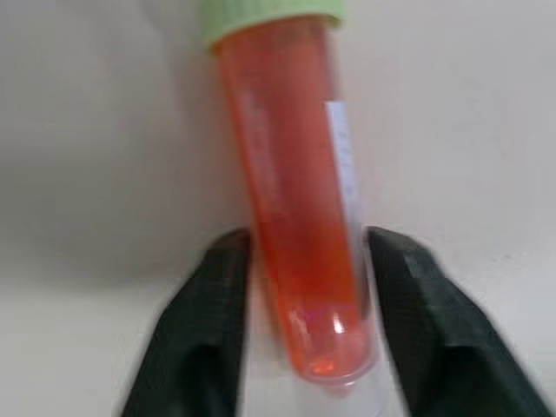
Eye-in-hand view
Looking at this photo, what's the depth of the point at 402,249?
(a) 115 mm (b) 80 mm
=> b
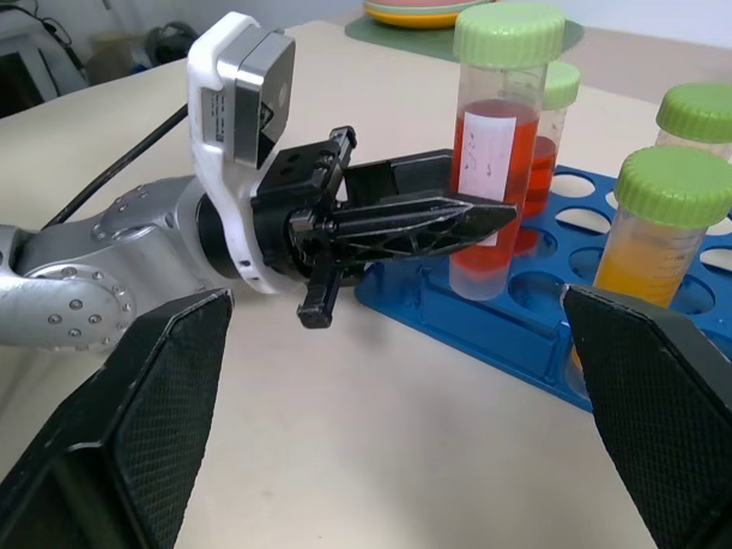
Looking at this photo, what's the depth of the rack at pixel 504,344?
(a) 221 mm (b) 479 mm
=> a
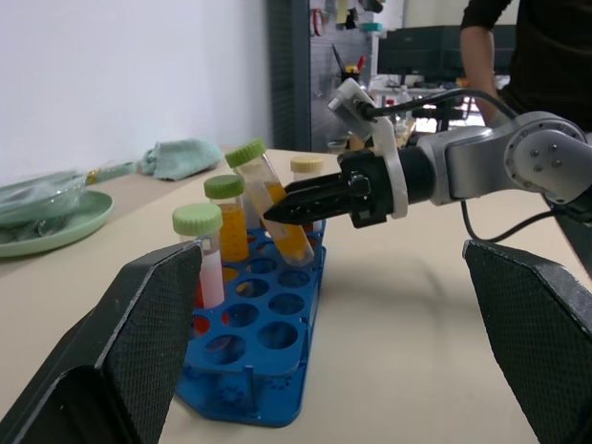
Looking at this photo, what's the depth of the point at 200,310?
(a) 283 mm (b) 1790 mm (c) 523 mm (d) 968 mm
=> a
